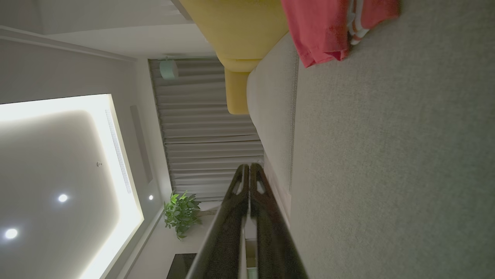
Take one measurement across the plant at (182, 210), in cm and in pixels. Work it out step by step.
Real span ≈ 68.7 cm
Edge pixels: (166, 225), (195, 200)
Span in pixels = √((195 − 166)² + (225 − 200)²) = 38 px
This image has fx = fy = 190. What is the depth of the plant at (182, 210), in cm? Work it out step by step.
Distance = focal length × real span / span in pixels = 190 × 68.7 / 38 = 343.5 cm
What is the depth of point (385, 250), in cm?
15.0
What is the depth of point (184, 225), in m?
3.42
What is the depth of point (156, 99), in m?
3.60
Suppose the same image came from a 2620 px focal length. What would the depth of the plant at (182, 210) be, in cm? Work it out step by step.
Distance = focal length × real span / span in pixels = 2620 × 68.7 / 38 = 4736.7 cm
